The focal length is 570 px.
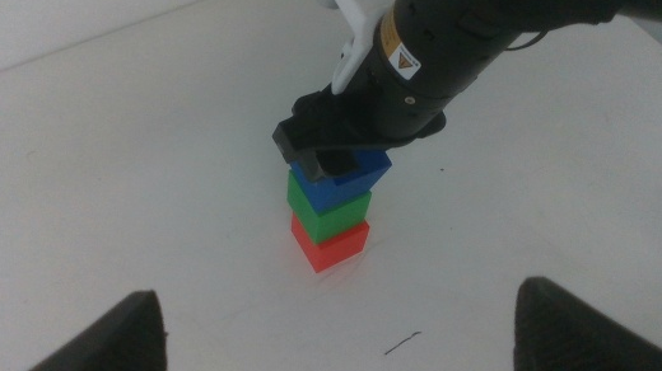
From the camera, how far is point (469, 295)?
525 mm

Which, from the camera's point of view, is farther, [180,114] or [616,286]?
[180,114]

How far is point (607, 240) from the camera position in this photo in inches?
22.17

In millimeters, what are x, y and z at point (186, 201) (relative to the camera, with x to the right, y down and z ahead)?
(-141, 16, 563)

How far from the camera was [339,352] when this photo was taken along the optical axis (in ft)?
1.608

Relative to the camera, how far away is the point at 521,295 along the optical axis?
11.3 centimetres

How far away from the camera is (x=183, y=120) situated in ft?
2.025

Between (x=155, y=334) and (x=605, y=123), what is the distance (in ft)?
2.095

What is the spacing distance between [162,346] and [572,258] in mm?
509

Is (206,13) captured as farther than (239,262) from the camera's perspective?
Yes

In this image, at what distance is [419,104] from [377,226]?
10.42 inches

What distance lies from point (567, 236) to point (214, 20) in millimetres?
469

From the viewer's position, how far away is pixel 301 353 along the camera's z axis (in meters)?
0.488

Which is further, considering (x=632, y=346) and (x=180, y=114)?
(x=180, y=114)

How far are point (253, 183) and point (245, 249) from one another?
74mm

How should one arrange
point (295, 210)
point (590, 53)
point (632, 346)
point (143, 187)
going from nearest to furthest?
point (632, 346), point (295, 210), point (143, 187), point (590, 53)

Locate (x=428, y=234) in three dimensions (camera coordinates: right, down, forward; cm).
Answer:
(9.4, 4.8, 55.7)

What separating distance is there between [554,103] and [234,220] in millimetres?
383

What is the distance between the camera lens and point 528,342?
11.1 cm

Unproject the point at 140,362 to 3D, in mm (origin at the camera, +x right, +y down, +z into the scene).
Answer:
(-34, 32, 104)

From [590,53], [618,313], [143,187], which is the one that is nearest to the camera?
[618,313]

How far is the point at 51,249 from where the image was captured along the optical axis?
52.7 cm

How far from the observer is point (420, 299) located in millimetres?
520
